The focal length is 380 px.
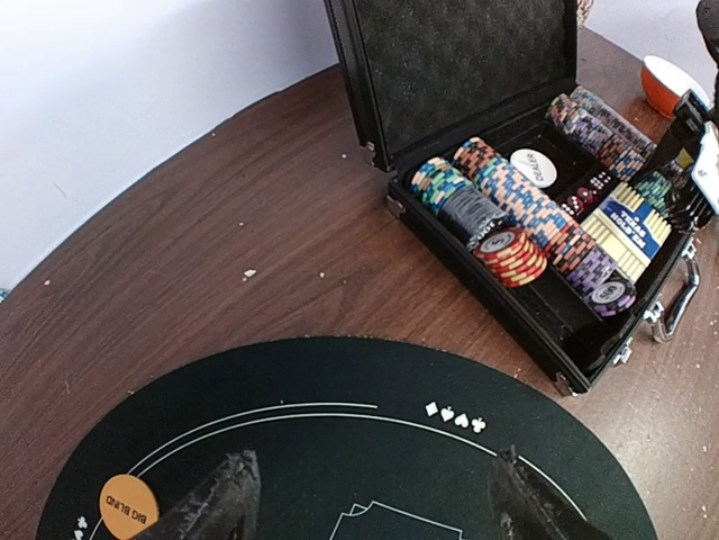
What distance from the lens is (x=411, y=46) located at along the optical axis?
0.765ft

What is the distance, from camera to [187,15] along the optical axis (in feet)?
0.843

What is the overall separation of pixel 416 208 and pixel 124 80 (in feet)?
0.936

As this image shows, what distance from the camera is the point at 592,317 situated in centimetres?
23.8

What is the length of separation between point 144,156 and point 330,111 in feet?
0.649

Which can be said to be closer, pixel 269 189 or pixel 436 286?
pixel 436 286

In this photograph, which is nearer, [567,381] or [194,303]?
[567,381]

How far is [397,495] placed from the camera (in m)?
0.202

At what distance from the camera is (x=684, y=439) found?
0.691 ft

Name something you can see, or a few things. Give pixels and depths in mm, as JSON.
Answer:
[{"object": "orange Big Blind disc", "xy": [128, 505], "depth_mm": 186}]

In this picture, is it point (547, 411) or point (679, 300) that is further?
point (679, 300)

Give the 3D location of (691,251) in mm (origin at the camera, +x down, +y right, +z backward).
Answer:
(-27, 296, -261)

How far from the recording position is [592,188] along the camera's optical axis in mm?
296

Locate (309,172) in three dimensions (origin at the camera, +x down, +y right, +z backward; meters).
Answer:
(-0.095, -0.053, -0.321)

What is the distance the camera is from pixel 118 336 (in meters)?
0.247

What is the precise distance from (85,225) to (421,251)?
0.321 meters

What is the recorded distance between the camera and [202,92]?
1.066 feet

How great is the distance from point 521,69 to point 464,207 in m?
0.189
